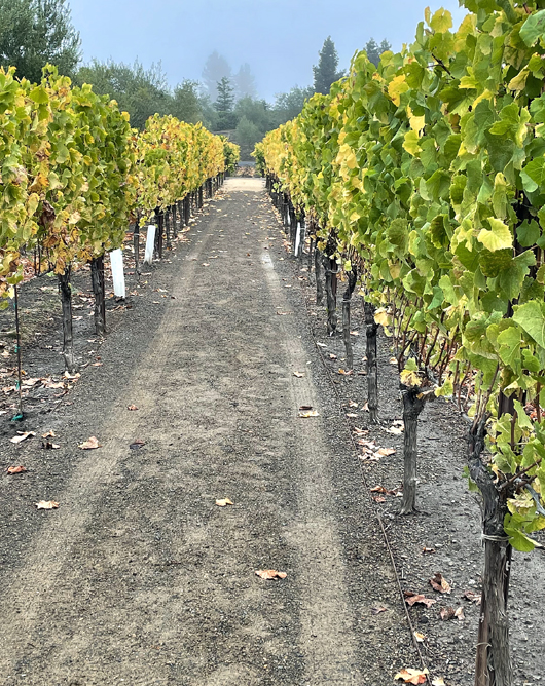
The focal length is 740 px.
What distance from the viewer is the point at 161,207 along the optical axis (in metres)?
23.4

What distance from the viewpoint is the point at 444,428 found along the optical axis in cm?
968

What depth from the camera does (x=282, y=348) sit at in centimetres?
1338

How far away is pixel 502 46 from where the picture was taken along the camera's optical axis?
3.74 meters

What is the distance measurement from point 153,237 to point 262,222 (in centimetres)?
1446

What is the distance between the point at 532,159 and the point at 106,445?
6.55 m

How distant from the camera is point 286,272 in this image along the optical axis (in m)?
21.7

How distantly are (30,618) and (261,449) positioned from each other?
150 inches

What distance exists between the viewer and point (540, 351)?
3088 mm

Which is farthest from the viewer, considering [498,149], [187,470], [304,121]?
[304,121]

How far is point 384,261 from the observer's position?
697cm

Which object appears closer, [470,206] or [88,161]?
[470,206]

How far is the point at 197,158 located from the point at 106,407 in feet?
86.6

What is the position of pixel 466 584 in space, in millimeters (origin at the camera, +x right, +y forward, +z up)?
(1568, 5895, -1960)

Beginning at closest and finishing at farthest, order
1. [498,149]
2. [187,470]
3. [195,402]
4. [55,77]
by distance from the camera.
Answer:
1. [498,149]
2. [187,470]
3. [195,402]
4. [55,77]

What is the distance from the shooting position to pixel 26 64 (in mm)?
32254

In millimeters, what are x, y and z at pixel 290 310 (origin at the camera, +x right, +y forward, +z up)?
(404, 16612, 724)

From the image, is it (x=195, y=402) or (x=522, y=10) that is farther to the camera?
(x=195, y=402)

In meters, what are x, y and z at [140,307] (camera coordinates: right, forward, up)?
(-2.98, 16.58, 0.79)

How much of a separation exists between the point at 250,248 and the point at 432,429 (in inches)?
701

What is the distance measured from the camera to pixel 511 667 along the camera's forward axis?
4.52 metres

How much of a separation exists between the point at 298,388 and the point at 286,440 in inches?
83.3
